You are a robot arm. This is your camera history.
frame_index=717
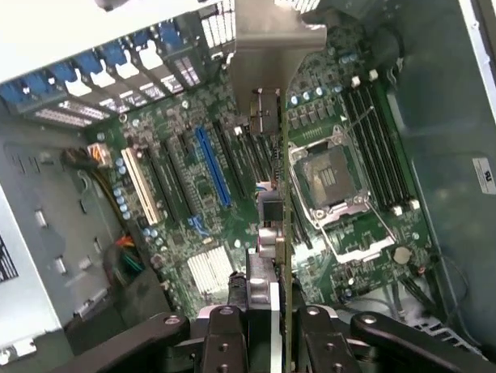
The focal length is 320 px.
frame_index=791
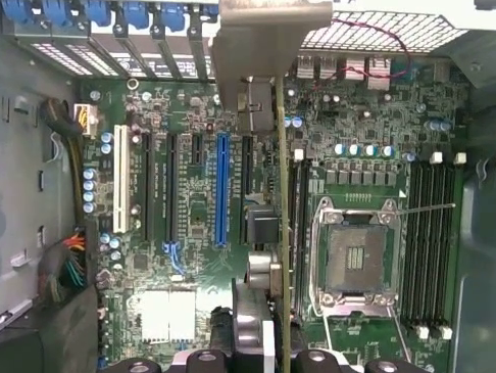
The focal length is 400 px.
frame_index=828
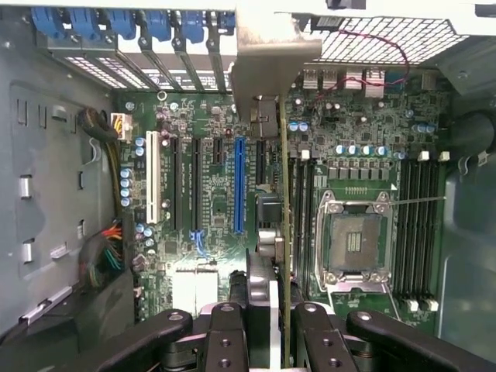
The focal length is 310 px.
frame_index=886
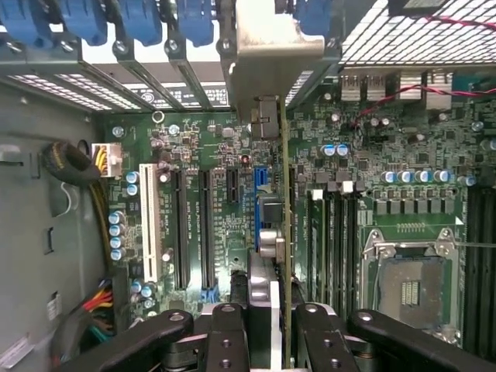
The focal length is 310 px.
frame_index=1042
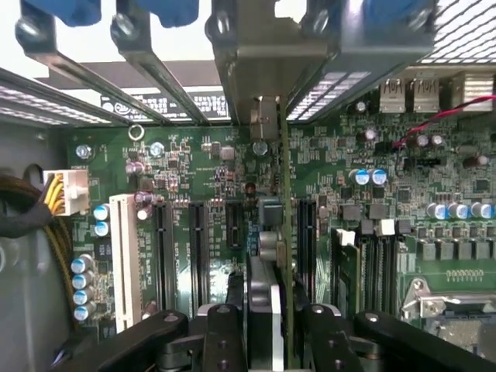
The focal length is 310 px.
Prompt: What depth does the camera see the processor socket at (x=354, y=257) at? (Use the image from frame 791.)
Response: Close to 34.4 cm.

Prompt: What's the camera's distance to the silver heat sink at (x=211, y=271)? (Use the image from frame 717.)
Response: It's roughly 35.7 cm from the lens.

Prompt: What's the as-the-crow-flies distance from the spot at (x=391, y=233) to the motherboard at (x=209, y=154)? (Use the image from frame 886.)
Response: Approximately 15.1 cm.

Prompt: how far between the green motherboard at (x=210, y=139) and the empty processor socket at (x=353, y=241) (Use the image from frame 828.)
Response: Close to 17.3 cm.

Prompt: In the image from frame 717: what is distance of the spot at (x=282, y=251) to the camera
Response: 12.4 cm or so.

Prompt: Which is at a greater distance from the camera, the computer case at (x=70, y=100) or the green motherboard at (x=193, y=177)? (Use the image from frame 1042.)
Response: Probably the green motherboard.

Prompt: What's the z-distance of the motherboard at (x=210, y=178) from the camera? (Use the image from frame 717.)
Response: Close to 35.5 cm.

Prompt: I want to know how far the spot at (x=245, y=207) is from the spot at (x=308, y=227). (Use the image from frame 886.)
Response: My estimate is 4.9 cm.

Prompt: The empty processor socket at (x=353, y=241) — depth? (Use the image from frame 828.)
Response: It's roughly 30.5 cm from the lens.

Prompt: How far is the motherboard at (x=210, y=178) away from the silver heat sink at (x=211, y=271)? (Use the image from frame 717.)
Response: ~10.4 cm

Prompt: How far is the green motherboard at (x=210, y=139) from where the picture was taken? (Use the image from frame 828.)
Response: 29.3 cm, roughly.

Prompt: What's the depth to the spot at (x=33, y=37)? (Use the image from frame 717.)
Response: That's 19.6 cm.

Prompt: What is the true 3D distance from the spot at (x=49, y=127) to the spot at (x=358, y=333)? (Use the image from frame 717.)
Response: Somewhere around 30.4 cm.

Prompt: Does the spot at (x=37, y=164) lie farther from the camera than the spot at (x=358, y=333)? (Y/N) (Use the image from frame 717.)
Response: Y.

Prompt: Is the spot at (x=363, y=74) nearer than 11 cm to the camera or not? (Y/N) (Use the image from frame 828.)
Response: N.

